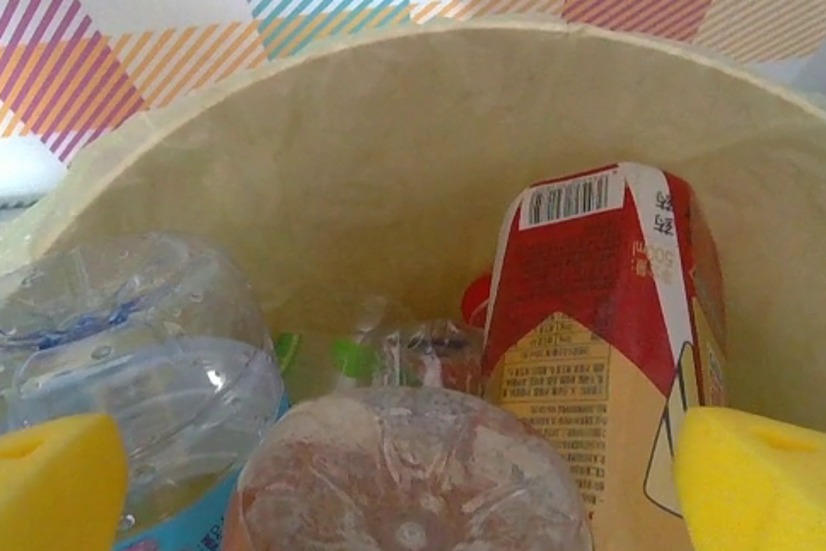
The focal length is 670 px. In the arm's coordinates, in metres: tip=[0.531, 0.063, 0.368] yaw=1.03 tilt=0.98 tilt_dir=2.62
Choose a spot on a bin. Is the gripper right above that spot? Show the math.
Bin: at (362, 164)
Where the gripper would land: (400, 463)
Gap right in the image ≈ -0.014 m
Gap up in the image ≈ 0.111 m
Image right, in the arm's axes = (cos(yaw), sin(yaw)) = (cos(1.03), sin(1.03)) = (0.515, 0.857)
Image up, in the arm's axes = (-sin(yaw), cos(yaw)) = (-0.857, 0.515)
Move = gap right * image right + gap up * image up = -0.014 * (0.515, 0.857) + 0.111 * (-0.857, 0.515) = (-0.102, 0.045) m
Target = tip + move = (0.531, 0.063) + (-0.102, 0.045) = (0.429, 0.108) m
Length of the move = sqrt((-0.102)^2 + 0.045^2) = 0.111 m
Lined up (within 0.02 m)? 0.111 >= 0.02, so no
